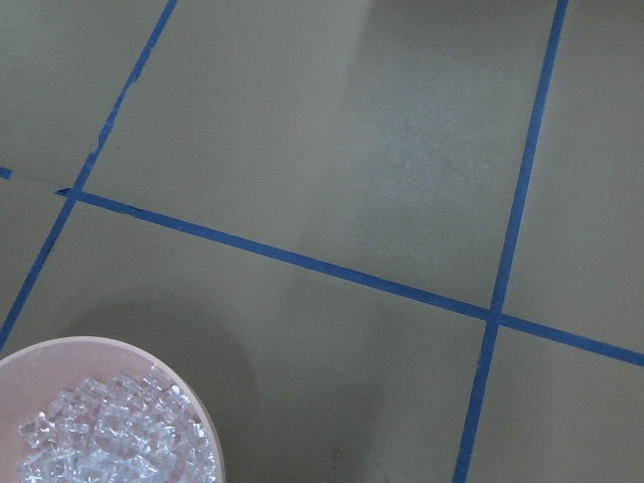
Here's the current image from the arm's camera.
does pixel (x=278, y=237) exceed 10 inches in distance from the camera yes
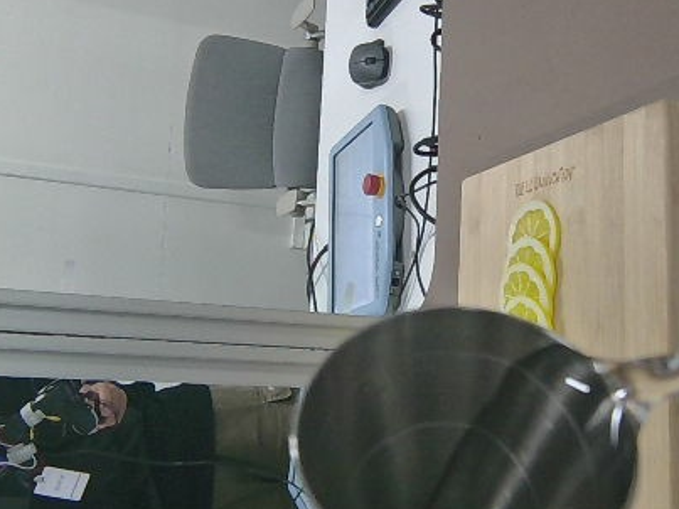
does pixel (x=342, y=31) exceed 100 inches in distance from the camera no
